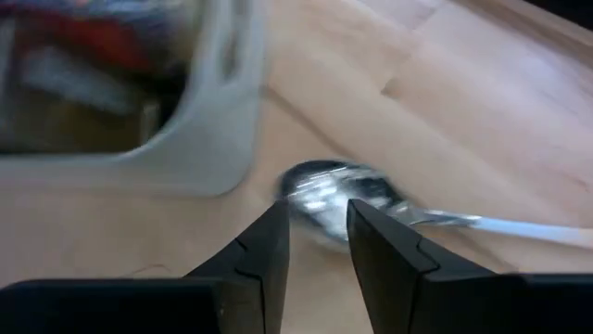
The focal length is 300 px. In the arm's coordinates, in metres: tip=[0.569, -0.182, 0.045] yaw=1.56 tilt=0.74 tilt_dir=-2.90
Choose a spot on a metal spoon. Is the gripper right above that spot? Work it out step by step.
Metal spoon: at (321, 182)
Where the gripper would land: (334, 230)
Gap right in the image: about -0.004 m
Gap up in the image: about 0.022 m
Image right, in the arm's axes = (cos(yaw), sin(yaw)) = (cos(1.56), sin(1.56)) = (0.011, 1.000)
Image up, in the arm's axes = (-sin(yaw), cos(yaw)) = (-1.000, 0.011)
Move = gap right * image right + gap up * image up = -0.004 * (0.011, 1.000) + 0.022 * (-1.000, 0.011) = (-0.022, -0.004) m
Target = tip + move = (0.569, -0.182) + (-0.022, -0.004) = (0.547, -0.186) m
Length of the move = sqrt((-0.022)^2 + (-0.004)^2) = 0.022 m
Lined up (within 0.02 m)? 0.022 >= 0.02, so no
